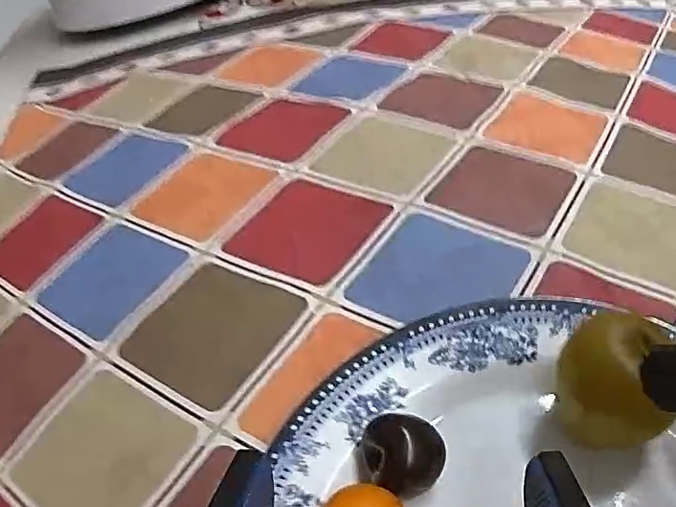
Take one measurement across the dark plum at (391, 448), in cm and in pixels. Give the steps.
Physical span ≈ 2.9 cm
Endpoints: (361, 434), (440, 473)
Span in the image = √((440 - 361)² + (473 - 434)²) = 88 px
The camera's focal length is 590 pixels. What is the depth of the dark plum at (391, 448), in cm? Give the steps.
Depth = focal length × physical span / span in the image = 590 × 2.9 / 88 = 19.4 cm
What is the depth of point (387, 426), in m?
0.19
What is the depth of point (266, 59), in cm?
43.6
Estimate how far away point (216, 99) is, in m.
0.40
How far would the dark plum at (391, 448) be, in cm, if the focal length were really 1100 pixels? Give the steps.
Depth = focal length × physical span / span in the image = 1100 × 2.9 / 88 = 36.2 cm
